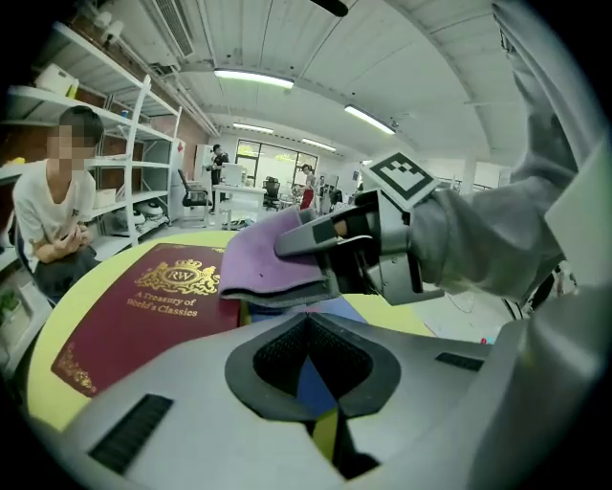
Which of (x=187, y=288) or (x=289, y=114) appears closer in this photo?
(x=187, y=288)

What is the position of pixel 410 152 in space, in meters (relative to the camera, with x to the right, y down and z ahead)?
(3.243, -2.755, 3.431)

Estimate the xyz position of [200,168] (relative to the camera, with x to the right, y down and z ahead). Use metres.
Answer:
(-3.555, -2.463, 3.912)

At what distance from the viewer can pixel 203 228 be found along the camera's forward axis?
2.353 metres

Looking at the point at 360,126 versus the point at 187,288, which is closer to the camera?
the point at 187,288

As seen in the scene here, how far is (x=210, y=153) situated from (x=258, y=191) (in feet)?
13.619

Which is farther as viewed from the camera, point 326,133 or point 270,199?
point 270,199

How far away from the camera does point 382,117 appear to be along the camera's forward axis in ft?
8.035

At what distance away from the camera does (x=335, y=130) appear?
3.746 metres

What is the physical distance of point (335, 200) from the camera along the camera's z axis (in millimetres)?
4878

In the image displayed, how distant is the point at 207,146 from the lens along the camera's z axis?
370.6 centimetres

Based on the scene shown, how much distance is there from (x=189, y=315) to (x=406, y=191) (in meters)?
0.220

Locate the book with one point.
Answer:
(143,306)

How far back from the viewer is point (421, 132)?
7.807ft

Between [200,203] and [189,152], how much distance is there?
2743 mm

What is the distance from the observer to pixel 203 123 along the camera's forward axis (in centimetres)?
313.0

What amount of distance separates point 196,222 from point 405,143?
5.443 metres

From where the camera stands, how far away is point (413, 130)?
245.6cm

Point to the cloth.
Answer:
[273,263]
